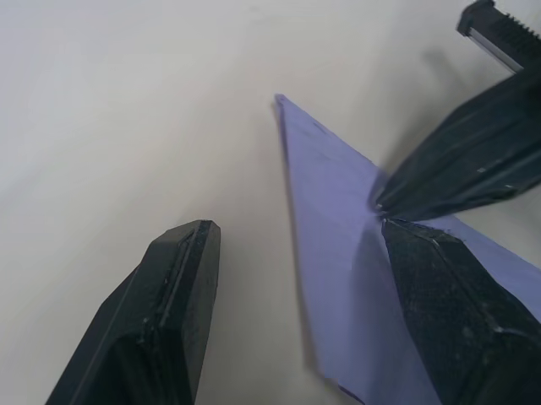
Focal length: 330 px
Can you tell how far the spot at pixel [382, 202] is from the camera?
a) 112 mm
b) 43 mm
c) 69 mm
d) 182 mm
a) 112 mm
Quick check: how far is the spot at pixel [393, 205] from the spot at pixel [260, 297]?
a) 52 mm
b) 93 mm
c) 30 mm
a) 52 mm
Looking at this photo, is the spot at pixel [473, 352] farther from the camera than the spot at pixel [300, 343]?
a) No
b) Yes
a) No
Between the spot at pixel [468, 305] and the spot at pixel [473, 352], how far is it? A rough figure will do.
8 mm
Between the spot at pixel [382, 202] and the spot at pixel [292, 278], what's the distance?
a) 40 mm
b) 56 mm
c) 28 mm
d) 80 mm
a) 40 mm
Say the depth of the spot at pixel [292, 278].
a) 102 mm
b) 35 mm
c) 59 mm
a) 102 mm
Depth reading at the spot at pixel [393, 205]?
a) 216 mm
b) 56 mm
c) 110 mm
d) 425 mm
c) 110 mm
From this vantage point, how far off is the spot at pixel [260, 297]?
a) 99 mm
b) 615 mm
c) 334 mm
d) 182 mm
a) 99 mm
